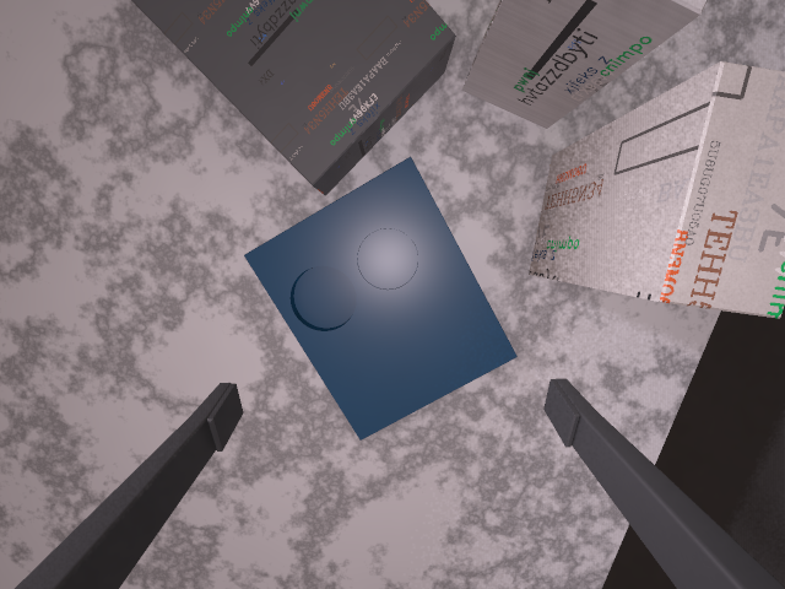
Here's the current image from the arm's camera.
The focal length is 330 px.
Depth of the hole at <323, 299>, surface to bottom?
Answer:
0.9 cm.
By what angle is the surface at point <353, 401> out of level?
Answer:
0 deg.
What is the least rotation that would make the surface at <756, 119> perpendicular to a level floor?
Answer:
90 deg.
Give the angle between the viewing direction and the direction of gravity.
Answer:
8 deg.
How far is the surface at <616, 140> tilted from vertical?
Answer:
0 deg.
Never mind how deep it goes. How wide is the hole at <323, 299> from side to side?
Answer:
4.7 cm.
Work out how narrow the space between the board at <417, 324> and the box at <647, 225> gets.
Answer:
3.8 cm.
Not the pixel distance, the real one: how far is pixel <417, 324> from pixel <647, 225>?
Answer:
14.2 cm.
